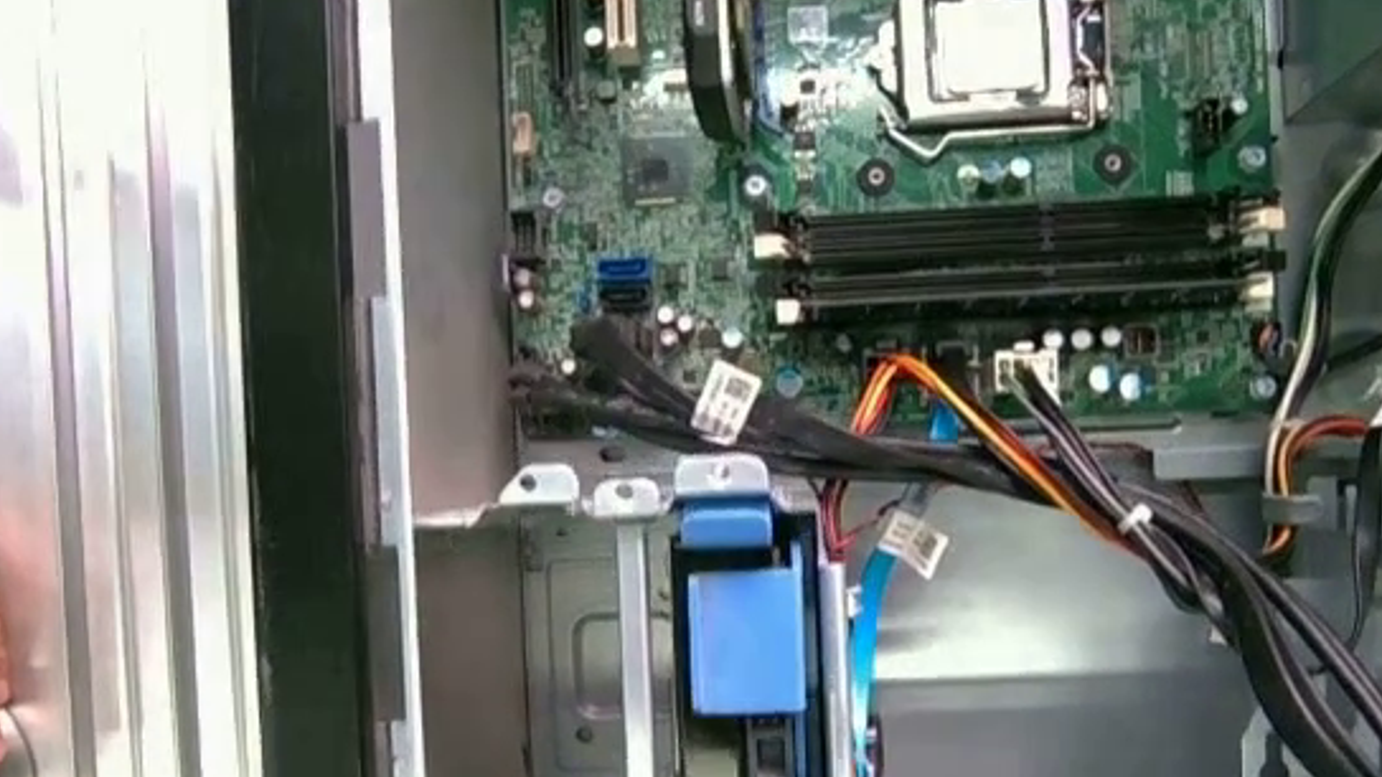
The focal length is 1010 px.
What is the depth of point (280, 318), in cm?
17.4
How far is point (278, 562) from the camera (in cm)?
17.4
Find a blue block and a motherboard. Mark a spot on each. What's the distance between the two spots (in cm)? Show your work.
Blue block: at (748, 641), depth ≈ 18.6 cm
Motherboard: at (844, 118), depth ≈ 32.3 cm
Offset across the image ≈ 15.1 cm
Depth offset = 32.3 − 18.6 = 13.7 cm
Distance = √(offset across the image² + depth offset²) = √(15.1² + 13.7²) = 20.4 cm
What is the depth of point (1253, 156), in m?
0.313
